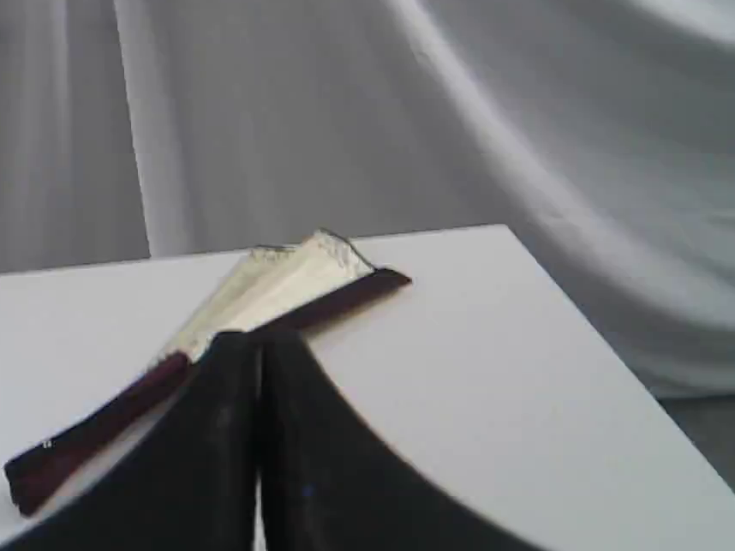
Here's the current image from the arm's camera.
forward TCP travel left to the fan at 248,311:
16 inches
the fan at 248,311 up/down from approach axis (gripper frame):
down by 8 inches
